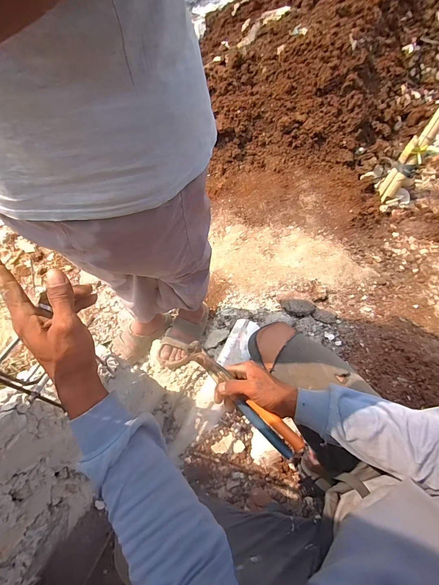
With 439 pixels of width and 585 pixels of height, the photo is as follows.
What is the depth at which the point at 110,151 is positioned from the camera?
0.330m

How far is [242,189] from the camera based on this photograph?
134.4 cm

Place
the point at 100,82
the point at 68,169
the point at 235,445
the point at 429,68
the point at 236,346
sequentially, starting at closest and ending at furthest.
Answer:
the point at 100,82 → the point at 68,169 → the point at 235,445 → the point at 236,346 → the point at 429,68

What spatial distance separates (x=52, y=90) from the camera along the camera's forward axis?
0.909ft

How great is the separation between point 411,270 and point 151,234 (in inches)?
43.28

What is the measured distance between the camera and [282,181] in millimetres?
1330

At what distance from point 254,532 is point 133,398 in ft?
1.196

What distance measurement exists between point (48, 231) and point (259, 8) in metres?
2.329

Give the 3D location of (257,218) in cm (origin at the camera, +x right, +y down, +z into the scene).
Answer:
(16.3, -31.9, 127.3)

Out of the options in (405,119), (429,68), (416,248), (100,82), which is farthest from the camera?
(429,68)

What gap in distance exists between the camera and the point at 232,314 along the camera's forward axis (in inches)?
44.67

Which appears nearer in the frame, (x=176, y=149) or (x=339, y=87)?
(x=176, y=149)

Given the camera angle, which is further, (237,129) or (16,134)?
(237,129)

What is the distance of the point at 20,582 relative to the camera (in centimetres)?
47.7

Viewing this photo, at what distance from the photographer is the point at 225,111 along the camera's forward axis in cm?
141.7

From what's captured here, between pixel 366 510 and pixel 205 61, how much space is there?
2.499m

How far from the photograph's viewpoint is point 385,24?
148.0cm

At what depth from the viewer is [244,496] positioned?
2.163 ft

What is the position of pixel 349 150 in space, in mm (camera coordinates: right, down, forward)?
(606, -659, 1378)

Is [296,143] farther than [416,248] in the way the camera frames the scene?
Yes

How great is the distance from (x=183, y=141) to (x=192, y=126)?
31 millimetres

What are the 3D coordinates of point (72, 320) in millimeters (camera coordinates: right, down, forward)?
(-140, 26, 281)

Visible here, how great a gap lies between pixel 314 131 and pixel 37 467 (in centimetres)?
153.5
